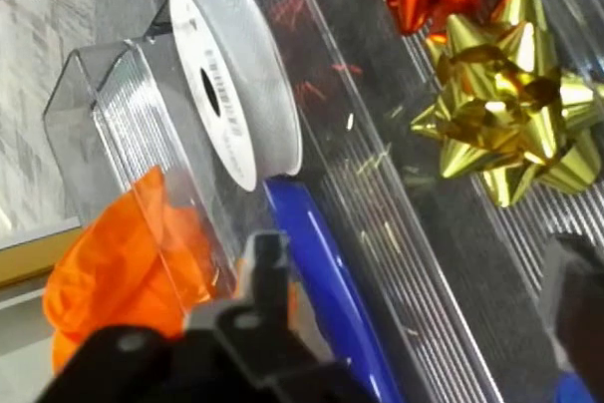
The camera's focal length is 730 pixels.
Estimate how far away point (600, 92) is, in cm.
22.9
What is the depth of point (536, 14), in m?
0.237
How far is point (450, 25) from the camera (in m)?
0.246
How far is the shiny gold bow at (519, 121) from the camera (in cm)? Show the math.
Actual size ≈ 6.8 cm
Endpoints: (445, 32), (577, 191)
Apparent size = √((577 − 445)² + (191 − 32)²) = 207 px
Depth = focal length × actual size / apparent size = 730 × 6.8 / 207 = 24.0 cm
